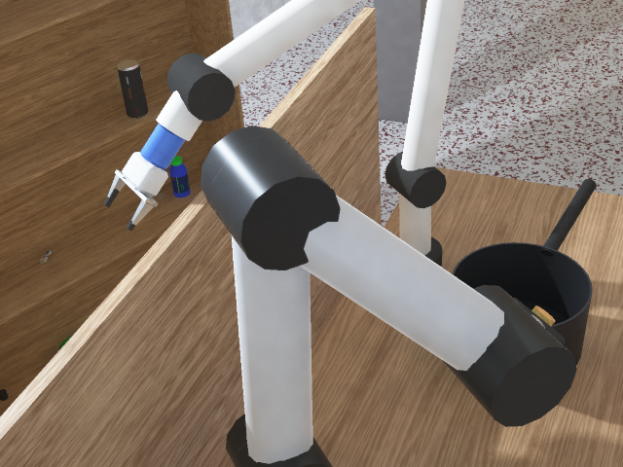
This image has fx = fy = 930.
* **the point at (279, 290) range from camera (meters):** 0.95
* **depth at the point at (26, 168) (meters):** 2.09
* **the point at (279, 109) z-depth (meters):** 1.43
